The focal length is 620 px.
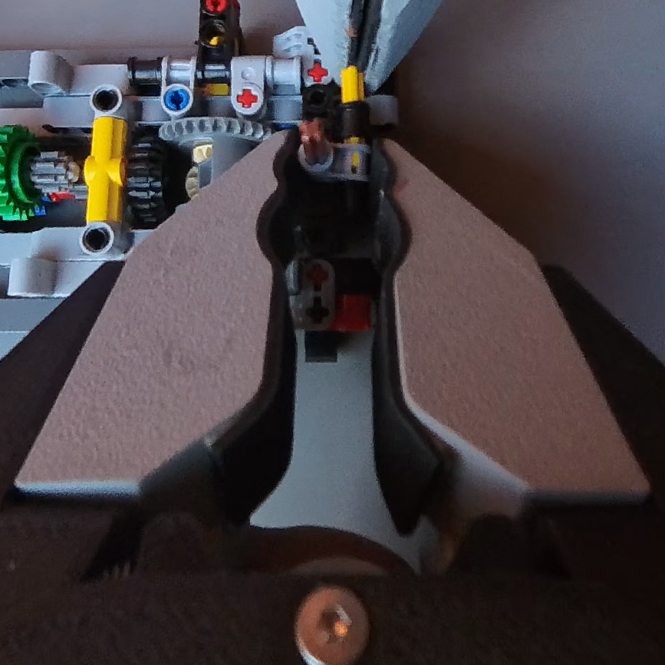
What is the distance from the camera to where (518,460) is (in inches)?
2.80

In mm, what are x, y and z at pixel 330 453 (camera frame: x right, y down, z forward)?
(0, 27, 164)

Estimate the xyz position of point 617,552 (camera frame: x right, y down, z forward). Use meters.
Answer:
(0.027, 0.020, 0.065)

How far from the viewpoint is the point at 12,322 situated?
0.15m

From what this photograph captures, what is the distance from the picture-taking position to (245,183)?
4.27 inches

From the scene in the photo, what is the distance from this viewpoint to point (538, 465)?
0.232ft

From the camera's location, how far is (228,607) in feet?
0.19

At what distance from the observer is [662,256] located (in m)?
0.16

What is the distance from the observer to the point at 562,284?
9.0 cm

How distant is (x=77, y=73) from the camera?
143 mm

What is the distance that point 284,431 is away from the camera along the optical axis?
85 mm
